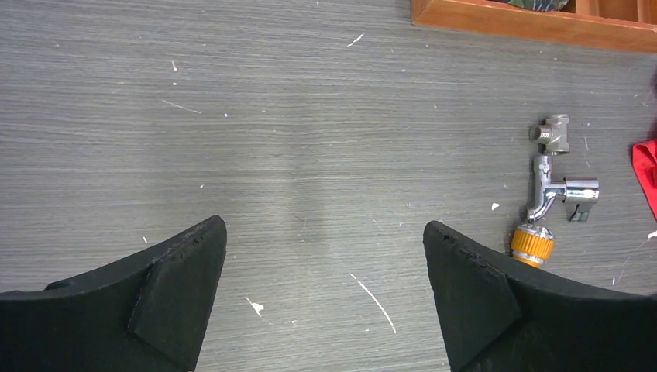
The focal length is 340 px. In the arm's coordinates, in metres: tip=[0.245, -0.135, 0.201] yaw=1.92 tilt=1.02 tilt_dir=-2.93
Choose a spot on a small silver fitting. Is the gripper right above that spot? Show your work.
Small silver fitting: at (548, 133)
Where the gripper would land: (283, 230)
Offset right in the image ≈ 0.294 m
Offset up in the image ≈ 0.110 m
Image right, in the arm's axes = (cos(yaw), sin(yaw)) = (cos(1.92), sin(1.92)) = (-0.342, 0.940)
Image up, in the arm's axes = (-sin(yaw), cos(yaw)) = (-0.940, -0.342)
Move = offset right · image right + offset up · image up = 0.294 · (-0.342, 0.940) + 0.110 · (-0.940, -0.342) = (-0.204, 0.239) m
Goal = tip + move = (0.245, -0.135) + (-0.204, 0.239) = (0.041, 0.104) m
Length of the move = √((-0.204)² + 0.239²) = 0.314 m
Lined up (within 0.02 m)? 0.314 ≥ 0.02, so no
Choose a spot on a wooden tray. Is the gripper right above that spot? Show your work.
Wooden tray: at (598, 23)
Where the gripper would land: (283, 230)
Offset right in the image ≈ 0.337 m
Offset up in the image ≈ 0.229 m
Image right, in the arm's axes = (cos(yaw), sin(yaw)) = (cos(1.92), sin(1.92)) = (-0.342, 0.940)
Image up, in the arm's axes = (-sin(yaw), cos(yaw)) = (-0.940, -0.342)
Move = offset right · image right + offset up · image up = 0.337 · (-0.342, 0.940) + 0.229 · (-0.940, -0.342) = (-0.331, 0.238) m
Goal = tip + move = (0.245, -0.135) + (-0.331, 0.238) = (-0.086, 0.103) m
Length of the move = √((-0.331)² + 0.238²) = 0.408 m
Lined up (within 0.02 m)? 0.408 ≥ 0.02, so no
